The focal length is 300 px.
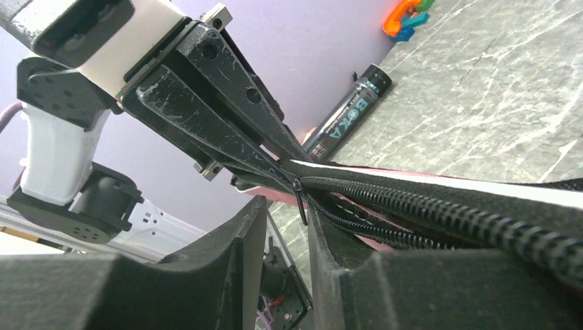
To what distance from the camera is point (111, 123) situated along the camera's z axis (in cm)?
66.7

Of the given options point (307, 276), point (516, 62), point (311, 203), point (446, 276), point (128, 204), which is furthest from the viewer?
point (307, 276)

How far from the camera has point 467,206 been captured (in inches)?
2.75

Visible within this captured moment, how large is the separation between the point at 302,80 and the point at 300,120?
0.11 meters

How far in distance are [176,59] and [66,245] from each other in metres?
0.64

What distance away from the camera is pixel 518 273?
0.03 meters

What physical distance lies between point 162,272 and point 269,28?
75.4 cm

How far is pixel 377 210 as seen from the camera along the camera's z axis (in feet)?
0.35

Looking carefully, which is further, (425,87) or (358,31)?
(358,31)

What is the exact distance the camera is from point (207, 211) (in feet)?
2.73

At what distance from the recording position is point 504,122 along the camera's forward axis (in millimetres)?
448

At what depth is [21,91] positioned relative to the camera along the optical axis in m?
0.24

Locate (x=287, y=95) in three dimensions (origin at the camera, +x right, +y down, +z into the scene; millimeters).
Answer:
(-24, -179, 788)

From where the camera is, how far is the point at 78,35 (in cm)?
12.5

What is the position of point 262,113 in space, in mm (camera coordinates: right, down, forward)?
(-20, -29, 173)

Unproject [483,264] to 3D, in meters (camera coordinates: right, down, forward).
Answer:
(0.021, 0.011, 0.033)

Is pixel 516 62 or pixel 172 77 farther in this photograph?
pixel 516 62

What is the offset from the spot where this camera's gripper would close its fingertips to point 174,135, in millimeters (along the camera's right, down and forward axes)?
(-68, -35, 29)

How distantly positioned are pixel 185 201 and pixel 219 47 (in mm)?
711

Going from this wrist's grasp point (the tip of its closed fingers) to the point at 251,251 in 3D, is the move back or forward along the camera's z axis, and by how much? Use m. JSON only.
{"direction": "back", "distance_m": 0.048}

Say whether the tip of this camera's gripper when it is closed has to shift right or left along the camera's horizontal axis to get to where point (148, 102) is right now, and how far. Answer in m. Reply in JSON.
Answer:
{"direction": "left", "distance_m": 0.068}

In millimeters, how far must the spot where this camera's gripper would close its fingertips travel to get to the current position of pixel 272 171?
31

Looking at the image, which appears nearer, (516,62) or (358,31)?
(516,62)

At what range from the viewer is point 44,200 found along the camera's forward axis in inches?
14.60

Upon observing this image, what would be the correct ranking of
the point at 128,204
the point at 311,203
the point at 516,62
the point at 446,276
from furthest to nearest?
the point at 516,62 → the point at 128,204 → the point at 311,203 → the point at 446,276

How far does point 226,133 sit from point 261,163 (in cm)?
2.6

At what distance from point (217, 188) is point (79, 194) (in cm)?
42.6
